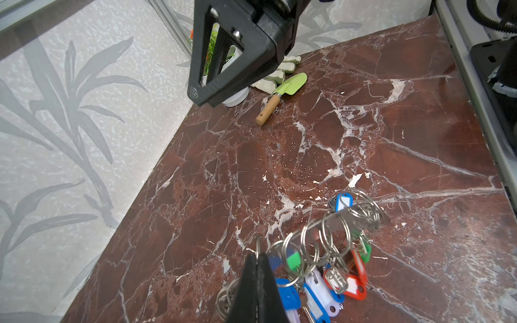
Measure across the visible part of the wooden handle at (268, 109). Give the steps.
Actual size ≈ 9.0 cm
Endpoints: (258, 124), (279, 94)
Apparent size = √((279 - 258)² + (124 - 94)²) = 37 px
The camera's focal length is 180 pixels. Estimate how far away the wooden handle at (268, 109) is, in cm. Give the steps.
Distance from the camera = focal length × actual size / apparent size = 180 × 9.0 / 37 = 43.8 cm
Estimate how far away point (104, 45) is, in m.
0.496
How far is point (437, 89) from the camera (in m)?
0.305
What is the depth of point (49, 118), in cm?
41.0
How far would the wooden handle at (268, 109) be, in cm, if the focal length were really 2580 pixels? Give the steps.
Distance from the camera = focal length × actual size / apparent size = 2580 × 9.0 / 37 = 627.6 cm
